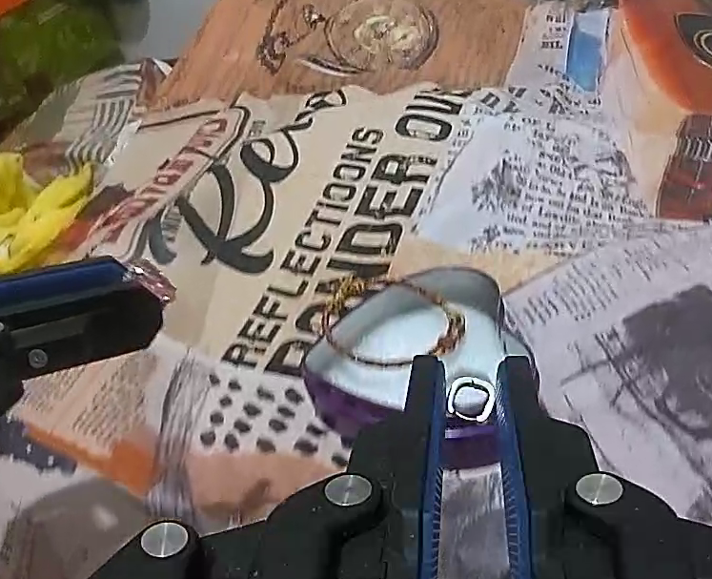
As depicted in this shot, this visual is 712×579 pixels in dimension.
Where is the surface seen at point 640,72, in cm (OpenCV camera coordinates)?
(30.8, -23.9, 56.2)

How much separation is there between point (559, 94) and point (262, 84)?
1.045ft

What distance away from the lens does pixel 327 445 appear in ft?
0.841

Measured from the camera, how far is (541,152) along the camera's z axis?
0.387 meters

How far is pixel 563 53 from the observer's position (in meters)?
0.646

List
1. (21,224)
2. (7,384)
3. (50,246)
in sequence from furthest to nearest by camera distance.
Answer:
(21,224) > (50,246) > (7,384)

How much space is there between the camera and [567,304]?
28.7cm

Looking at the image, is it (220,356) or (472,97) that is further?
(472,97)

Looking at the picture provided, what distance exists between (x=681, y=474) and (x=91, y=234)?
485mm

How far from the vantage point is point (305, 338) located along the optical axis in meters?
0.318

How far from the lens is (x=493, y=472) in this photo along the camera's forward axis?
22.7 cm

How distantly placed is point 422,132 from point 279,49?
0.997ft

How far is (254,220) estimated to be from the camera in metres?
0.393

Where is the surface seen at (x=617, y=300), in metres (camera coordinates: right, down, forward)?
(0.133, 0.008, 0.281)

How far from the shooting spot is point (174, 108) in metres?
0.632

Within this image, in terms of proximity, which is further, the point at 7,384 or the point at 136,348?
the point at 136,348

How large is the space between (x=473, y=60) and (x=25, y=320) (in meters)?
0.560

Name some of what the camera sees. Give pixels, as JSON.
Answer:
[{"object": "small silver ring", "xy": [473, 398]}]
